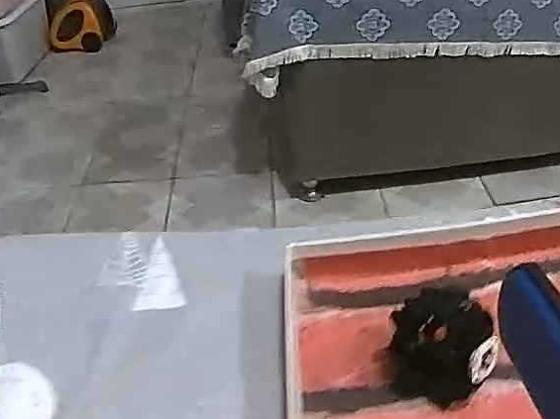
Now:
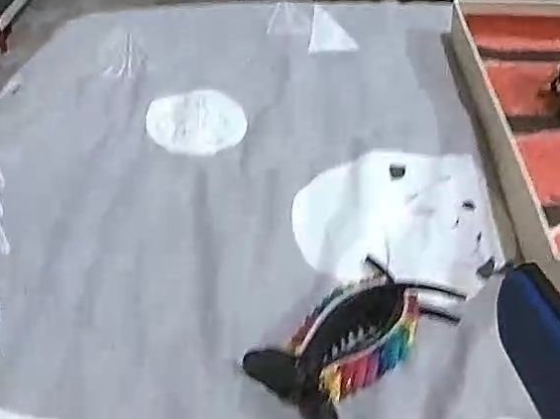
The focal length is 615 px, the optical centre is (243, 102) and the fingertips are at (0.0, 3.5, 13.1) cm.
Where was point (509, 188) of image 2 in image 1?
out of view
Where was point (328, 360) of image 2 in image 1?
out of view
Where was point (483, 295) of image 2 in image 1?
out of view
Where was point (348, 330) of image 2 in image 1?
out of view
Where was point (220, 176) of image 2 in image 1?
out of view
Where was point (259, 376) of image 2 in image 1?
out of view
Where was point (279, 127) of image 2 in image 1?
[82, 412]
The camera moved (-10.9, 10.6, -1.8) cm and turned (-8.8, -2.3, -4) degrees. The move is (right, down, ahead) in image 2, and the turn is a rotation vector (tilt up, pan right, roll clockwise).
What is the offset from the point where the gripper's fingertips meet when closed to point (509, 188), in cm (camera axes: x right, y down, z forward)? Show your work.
Same point in image 1: out of view, so can't triangulate
Estimated depth ≈ 27.9 cm
Right of the camera ≈ 13.1 cm
Down from the camera ≈ 4.2 cm
Offset = (right, down, depth) − fingertips = (13.1, 4.2, 27.9) − (0.0, 3.5, 13.1) = (13.1, 0.7, 14.8) cm
Between the fingers? no
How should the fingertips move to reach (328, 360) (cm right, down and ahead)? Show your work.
Same point in image 1: out of view, so can't triangulate
Estimated depth ≈ 21.0 cm
Right of the camera ≈ 3.1 cm
Down from the camera ≈ 9.5 cm
Offset = (right, down, depth) − fingertips = (3.1, 9.5, 21.0) − (0.0, 3.5, 13.1) = (3.1, 6.0, 7.9) cm
Between the fingers? no
